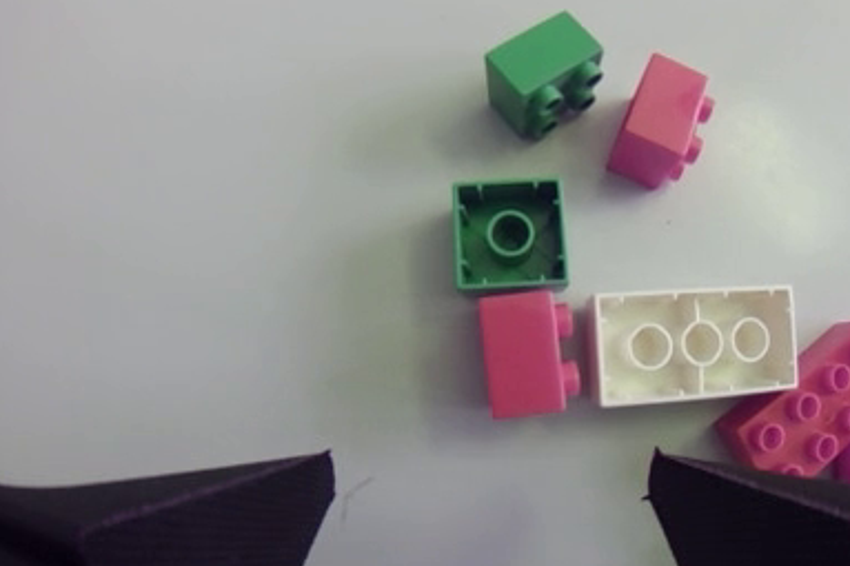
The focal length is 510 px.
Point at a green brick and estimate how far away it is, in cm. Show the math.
Pixel: (507, 218)
Opposite edges: (456, 238), (562, 232)
Size in the image = sqrt((562 - 456)**2 + (238 - 232)**2) = 106 px
Real size ~ 3.2 cm
Depth = focal length * real size / size in the image = 510 * 3.2 / 106 = 15.4 cm
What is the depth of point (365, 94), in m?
0.165
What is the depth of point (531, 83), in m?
0.131
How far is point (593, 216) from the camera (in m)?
0.159
